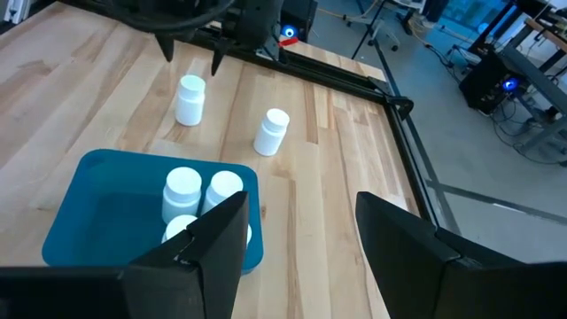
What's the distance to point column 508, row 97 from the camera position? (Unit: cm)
306.4 centimetres.
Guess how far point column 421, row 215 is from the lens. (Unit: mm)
496 millimetres.
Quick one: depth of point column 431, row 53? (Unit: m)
3.856 metres.
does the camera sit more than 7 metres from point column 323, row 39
No.
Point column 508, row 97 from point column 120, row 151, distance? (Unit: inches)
151.6 inches.
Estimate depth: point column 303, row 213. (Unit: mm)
420 millimetres.
